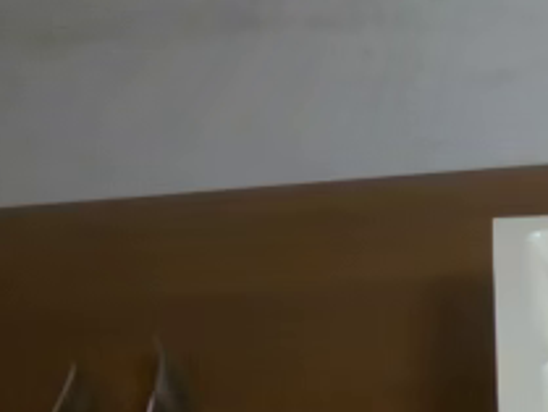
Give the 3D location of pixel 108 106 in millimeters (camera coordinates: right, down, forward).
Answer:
(-111, -69, 662)

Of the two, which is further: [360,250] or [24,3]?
[24,3]

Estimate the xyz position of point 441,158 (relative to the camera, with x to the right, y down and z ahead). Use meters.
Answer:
(0.122, -0.035, 0.622)

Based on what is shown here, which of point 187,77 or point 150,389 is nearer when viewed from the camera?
point 150,389

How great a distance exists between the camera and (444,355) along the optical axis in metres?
0.417

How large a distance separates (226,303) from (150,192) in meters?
0.193

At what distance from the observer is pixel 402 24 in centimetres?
59.3

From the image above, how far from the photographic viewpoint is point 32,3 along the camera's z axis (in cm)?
64.6

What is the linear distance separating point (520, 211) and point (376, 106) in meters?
0.136

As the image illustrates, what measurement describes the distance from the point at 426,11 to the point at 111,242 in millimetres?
262

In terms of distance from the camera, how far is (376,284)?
494 mm

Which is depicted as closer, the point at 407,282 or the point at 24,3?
the point at 407,282

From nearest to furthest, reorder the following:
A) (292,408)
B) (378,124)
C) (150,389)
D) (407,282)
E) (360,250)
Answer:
1. (292,408)
2. (150,389)
3. (407,282)
4. (360,250)
5. (378,124)

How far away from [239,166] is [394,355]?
26.7 cm

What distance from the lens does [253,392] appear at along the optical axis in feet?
1.396

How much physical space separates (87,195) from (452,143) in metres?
0.275

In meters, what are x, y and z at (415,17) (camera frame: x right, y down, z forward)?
(0.097, -0.129, 0.589)

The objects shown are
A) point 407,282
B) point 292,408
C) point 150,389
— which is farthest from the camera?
point 407,282

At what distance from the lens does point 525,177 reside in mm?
593

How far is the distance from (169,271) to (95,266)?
0.173 ft

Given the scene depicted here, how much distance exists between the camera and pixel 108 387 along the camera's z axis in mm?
456

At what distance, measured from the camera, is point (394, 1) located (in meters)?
0.588

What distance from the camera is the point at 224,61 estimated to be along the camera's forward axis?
0.631 metres
